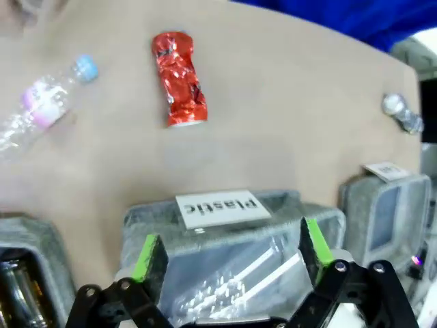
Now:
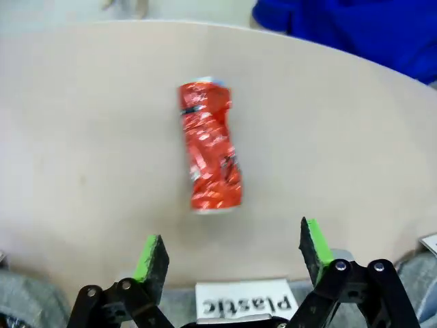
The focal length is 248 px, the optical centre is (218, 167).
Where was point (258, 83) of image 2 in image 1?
[212, 37]
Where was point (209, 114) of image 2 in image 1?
[179, 55]
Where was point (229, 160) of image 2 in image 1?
[196, 87]
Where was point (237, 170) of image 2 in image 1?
[202, 93]
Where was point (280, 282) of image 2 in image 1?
[245, 192]
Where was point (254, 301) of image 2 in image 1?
[226, 203]
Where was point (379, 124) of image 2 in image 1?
[311, 68]
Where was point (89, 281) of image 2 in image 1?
[82, 209]
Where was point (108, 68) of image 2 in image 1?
[96, 28]
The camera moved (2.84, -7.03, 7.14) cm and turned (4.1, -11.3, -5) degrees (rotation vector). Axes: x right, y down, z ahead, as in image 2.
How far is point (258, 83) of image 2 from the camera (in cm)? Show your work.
In image 1: (212, 37)
Lens distortion: too large to triangulate
Estimated depth ~ 26.5 cm
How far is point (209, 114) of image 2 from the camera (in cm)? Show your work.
In image 1: (179, 55)
Lens distortion: too large to triangulate
Estimated depth ~ 22.2 cm
